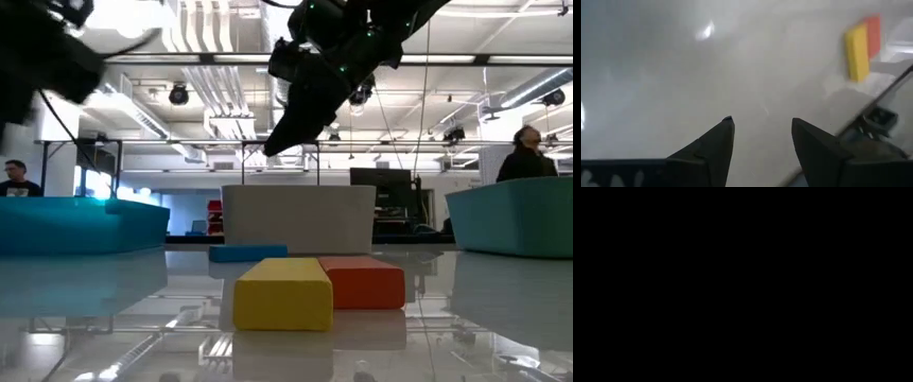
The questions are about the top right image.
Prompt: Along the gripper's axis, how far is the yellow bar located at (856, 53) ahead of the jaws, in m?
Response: 0.186

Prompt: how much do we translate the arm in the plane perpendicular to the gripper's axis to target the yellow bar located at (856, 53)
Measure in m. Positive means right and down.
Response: [0.167, -0.026]

